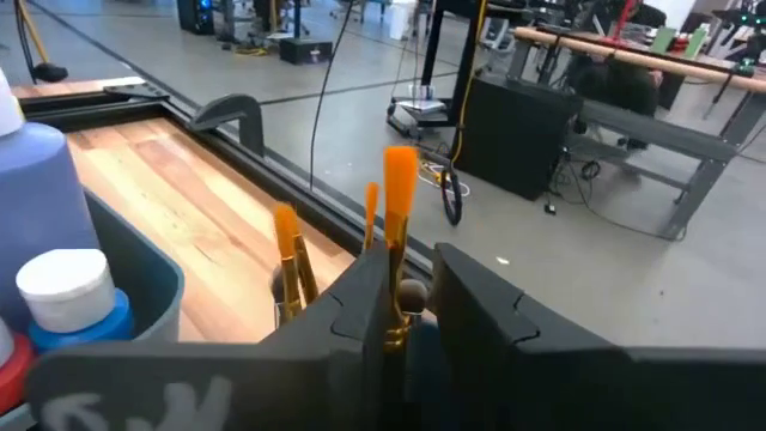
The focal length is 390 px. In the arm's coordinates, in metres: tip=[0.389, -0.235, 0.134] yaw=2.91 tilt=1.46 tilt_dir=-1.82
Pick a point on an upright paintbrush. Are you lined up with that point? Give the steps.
Upright paintbrush: at (399, 180)
Where the gripper would land, going straight down: (417, 285)
Error right in the image ≈ -0.009 m
Error up in the image ≈ 0.007 m
Image right, in the arm's axes = (cos(yaw), sin(yaw)) = (cos(2.91), sin(2.91)) = (-0.973, 0.230)
Image up, in the arm's axes = (-sin(yaw), cos(yaw)) = (-0.230, -0.973)
Move = error right × image right + error up × image up = -0.009 × (-0.973, 0.230) + 0.007 × (-0.230, -0.973) = (0.007, -0.009) m
Goal = tip + move = (0.389, -0.235) + (0.007, -0.009) = (0.396, -0.244) m
Length of the move = √(0.007² + (-0.009)²) = 0.011 m
Lined up (within 0.02 m)? 0.011 < 0.02, so yes
